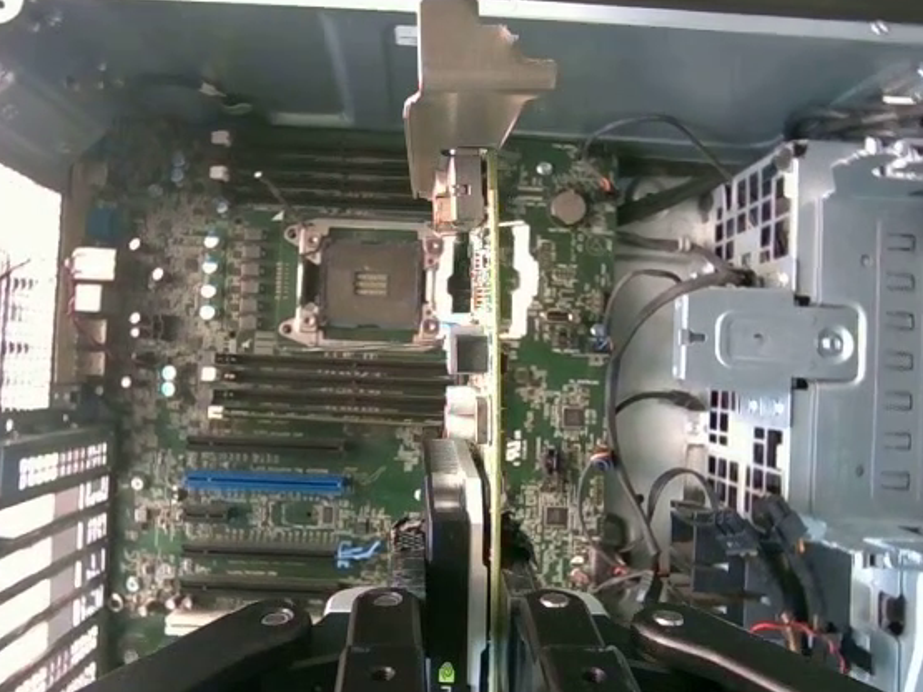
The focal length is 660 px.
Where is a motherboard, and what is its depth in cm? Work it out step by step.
Pixel: (295, 306)
Opposite edges: (96, 389), (601, 412)
Size in the image = sqrt((601 - 96)^2 + (412 - 389)^2) = 506 px
Real size: about 29.1 cm
Depth = focal length * real size / size in the image = 660 * 29.1 / 506 = 38.0 cm
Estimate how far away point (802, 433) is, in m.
0.308
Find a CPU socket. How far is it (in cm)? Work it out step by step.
Pixel: (373, 276)
Opposite edges: (296, 282), (446, 287)
Size in the image = sqrt((446 - 296)^2 + (287 - 282)^2) = 150 px
Real size: about 8.6 cm
Depth = focal length * real size / size in the image = 660 * 8.6 / 150 = 37.8 cm
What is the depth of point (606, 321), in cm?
36.0
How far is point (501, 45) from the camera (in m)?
0.120
